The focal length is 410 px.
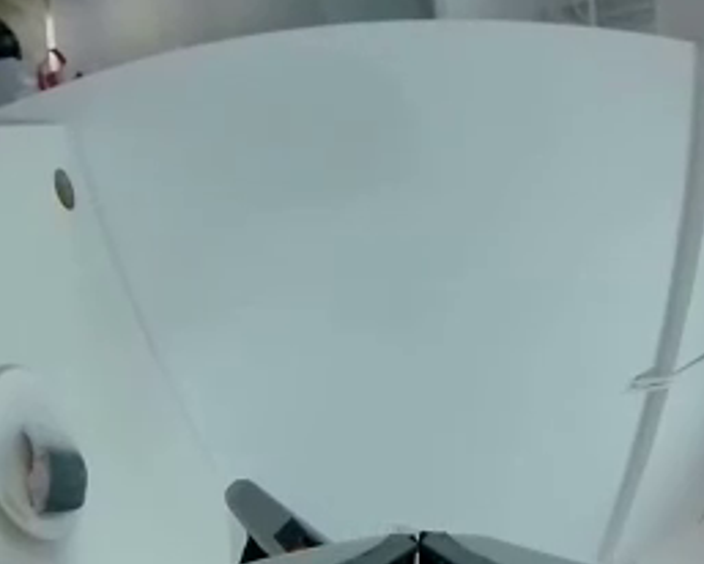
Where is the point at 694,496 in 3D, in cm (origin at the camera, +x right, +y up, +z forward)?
(186.9, -118.2, 161.8)

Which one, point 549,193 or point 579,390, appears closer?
point 549,193

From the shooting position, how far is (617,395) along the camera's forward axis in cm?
117.9

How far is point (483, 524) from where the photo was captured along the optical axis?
3.968 ft

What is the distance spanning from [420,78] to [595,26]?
7.327 ft

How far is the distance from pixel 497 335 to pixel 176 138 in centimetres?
80.4

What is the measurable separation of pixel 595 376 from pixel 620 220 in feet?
1.637

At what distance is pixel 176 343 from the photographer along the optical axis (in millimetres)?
789

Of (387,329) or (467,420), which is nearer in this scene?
(387,329)

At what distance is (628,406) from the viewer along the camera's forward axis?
1221 mm

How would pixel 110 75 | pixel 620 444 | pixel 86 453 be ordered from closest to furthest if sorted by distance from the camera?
pixel 86 453 → pixel 110 75 → pixel 620 444

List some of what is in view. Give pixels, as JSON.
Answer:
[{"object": "plate", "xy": [9, 428]}]

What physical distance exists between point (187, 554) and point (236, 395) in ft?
1.102

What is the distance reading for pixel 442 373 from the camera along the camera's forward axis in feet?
3.148

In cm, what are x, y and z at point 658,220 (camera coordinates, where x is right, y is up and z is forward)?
(86.3, 19.6, 98.0)

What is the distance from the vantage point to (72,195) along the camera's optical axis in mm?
602

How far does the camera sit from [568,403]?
1122 millimetres

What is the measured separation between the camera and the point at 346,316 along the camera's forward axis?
853mm
